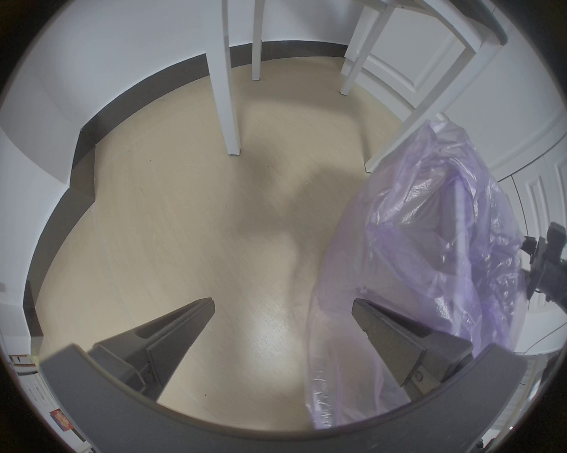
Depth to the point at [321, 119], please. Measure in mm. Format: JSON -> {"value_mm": 368}
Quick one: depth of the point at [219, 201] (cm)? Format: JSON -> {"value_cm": 27.5}
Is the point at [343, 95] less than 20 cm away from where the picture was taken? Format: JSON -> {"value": false}
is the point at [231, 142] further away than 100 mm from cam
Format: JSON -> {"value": true}
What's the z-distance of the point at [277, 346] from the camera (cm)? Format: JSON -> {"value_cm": 22.3}
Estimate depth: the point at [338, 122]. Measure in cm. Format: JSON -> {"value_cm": 37.6}
